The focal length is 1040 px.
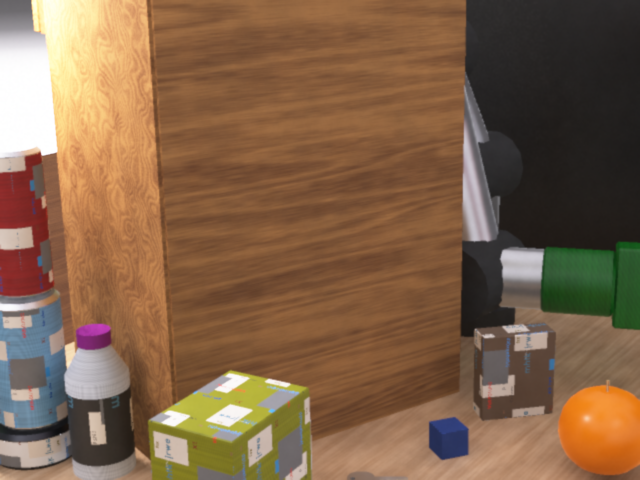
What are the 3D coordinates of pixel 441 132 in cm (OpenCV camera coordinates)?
(11.7, -10.3, 100.3)

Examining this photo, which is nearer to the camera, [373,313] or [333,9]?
[333,9]

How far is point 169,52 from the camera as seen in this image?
2.696ft

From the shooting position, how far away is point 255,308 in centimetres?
92.2

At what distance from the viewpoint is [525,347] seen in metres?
1.01

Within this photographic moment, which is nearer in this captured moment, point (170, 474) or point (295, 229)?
point (170, 474)

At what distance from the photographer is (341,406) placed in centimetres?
100.5

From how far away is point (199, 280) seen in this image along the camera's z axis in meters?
0.88

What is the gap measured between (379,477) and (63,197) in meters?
0.41

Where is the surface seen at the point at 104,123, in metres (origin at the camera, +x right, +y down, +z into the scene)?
(-0.189, -0.102, 0.915)

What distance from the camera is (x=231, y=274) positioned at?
0.90 meters

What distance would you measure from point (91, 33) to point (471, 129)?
1.527ft

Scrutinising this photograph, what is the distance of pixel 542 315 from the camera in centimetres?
131.0

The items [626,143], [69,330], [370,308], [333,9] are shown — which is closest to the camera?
[333,9]

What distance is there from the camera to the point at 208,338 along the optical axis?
35.47 inches

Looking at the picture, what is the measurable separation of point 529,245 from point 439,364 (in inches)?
21.02

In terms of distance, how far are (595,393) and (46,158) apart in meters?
5.63
